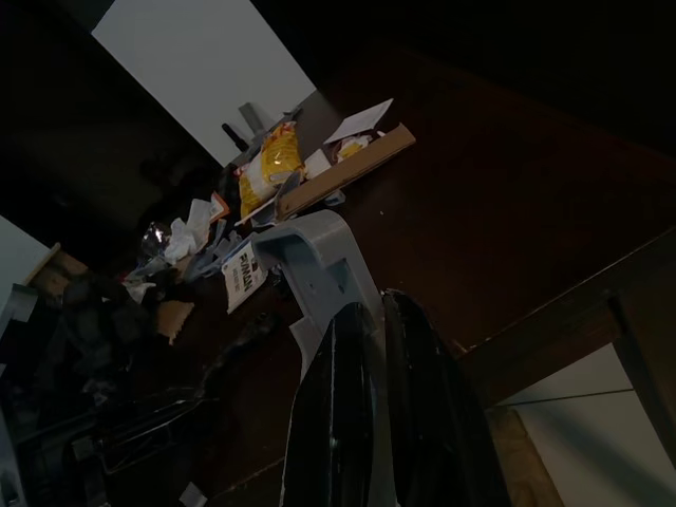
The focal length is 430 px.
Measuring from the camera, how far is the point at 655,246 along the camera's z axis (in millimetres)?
174

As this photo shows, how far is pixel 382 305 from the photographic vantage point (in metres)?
0.105

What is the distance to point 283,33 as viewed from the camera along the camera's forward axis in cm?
86.6

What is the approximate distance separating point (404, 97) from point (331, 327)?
0.427 metres

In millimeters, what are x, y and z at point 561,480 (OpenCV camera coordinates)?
(413, 432, 781)

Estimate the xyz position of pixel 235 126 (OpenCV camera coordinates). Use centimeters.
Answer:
(-24.7, -28.8, 102.3)

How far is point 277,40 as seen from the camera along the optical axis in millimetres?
876

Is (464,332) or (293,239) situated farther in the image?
(464,332)

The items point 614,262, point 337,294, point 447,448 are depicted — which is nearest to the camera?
point 447,448

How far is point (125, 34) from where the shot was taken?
2.950ft

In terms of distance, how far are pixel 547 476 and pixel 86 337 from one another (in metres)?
0.833

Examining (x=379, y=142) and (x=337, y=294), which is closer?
(x=337, y=294)

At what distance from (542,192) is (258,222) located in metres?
0.319

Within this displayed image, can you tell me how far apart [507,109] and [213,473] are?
30.9 centimetres

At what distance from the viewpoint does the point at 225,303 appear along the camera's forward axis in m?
0.411

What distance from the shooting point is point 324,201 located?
0.402m

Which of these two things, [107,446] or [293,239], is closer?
[293,239]

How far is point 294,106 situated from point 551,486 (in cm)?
93.1

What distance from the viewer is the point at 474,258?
0.756 feet

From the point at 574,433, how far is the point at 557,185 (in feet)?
2.592

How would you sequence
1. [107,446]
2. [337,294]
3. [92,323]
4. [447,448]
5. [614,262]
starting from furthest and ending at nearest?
[92,323] → [107,446] → [614,262] → [337,294] → [447,448]

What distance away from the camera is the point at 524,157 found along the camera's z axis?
10.24 inches

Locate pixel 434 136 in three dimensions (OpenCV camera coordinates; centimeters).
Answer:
(8.1, -9.2, 35.8)
